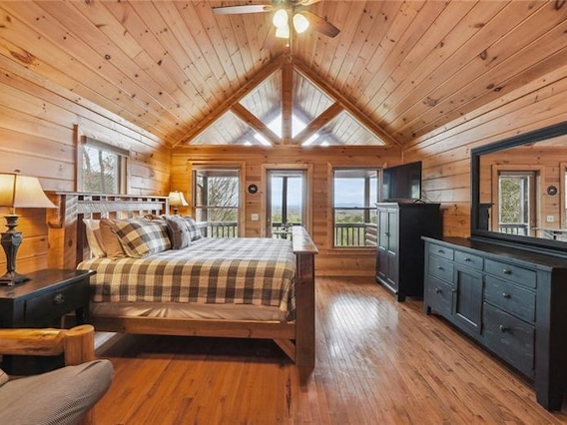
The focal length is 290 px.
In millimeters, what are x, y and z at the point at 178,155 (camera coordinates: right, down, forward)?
(-1972, -1074, 5348)

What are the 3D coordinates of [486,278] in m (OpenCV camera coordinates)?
(1.73, 0.57, 2.43)

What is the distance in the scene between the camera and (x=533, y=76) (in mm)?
2547

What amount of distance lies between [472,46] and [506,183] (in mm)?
1373

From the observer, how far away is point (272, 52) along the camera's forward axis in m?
4.41

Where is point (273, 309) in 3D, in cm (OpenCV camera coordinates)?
(-9, 79, 233)

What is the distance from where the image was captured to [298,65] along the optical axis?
15.5 feet

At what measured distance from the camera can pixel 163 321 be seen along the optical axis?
93.3 inches

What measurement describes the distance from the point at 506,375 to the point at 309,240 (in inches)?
72.0

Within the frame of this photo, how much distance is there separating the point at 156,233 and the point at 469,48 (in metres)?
3.46

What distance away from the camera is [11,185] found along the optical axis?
6.07 ft

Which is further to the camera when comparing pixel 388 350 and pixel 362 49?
pixel 362 49

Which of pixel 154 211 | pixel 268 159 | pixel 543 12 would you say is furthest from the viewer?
pixel 268 159

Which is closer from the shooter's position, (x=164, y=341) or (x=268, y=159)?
(x=164, y=341)

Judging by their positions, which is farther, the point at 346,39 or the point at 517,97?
the point at 346,39

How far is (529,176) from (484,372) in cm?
176

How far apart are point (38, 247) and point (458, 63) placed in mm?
4294

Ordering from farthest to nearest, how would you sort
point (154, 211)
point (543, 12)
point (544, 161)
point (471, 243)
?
1. point (154, 211)
2. point (471, 243)
3. point (544, 161)
4. point (543, 12)

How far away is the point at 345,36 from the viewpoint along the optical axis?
11.3 feet

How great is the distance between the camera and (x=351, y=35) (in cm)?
338

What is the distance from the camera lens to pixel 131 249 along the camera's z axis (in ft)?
8.35

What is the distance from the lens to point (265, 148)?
5.30 metres

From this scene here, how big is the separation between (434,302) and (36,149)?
4.23 m
